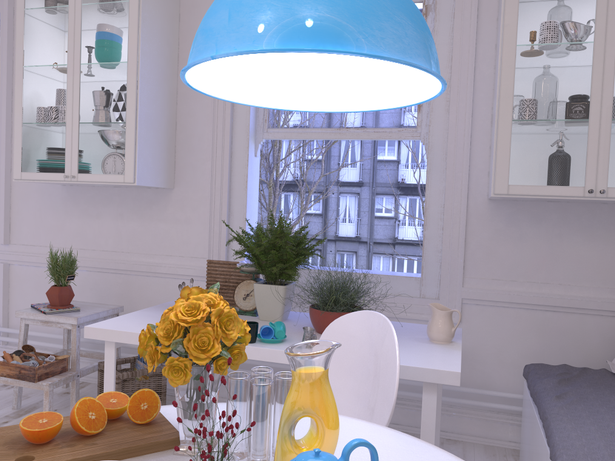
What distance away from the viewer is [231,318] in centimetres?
106

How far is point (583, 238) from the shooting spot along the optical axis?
2.62m

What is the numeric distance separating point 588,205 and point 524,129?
0.60 metres

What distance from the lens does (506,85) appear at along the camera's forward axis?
233 centimetres

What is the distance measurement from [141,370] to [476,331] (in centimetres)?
175

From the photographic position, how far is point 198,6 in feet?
10.4

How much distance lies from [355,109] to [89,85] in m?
2.05

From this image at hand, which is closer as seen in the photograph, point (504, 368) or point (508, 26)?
point (508, 26)

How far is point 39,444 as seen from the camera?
1076mm

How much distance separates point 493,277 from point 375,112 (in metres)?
1.10

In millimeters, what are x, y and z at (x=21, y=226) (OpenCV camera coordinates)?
(-1903, -24, 3576)

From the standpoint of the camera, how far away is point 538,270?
2.68m

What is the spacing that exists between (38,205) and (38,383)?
1.38 meters

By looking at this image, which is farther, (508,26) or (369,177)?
(369,177)

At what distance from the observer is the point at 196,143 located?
3194 mm

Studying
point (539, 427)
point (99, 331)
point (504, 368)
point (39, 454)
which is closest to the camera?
point (39, 454)

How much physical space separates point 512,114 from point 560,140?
0.22 metres

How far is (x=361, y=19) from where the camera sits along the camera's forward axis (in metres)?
0.93

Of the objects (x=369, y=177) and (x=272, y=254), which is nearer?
(x=272, y=254)

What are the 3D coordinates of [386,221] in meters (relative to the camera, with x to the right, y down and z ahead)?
(0.92, -0.11, 6.23)

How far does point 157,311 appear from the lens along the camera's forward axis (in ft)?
8.59

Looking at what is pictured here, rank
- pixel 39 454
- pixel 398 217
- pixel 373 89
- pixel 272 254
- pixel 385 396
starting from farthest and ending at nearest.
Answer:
pixel 398 217, pixel 272 254, pixel 385 396, pixel 373 89, pixel 39 454

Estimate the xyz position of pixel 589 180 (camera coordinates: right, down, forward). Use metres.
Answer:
(1.18, -0.21, 2.25)
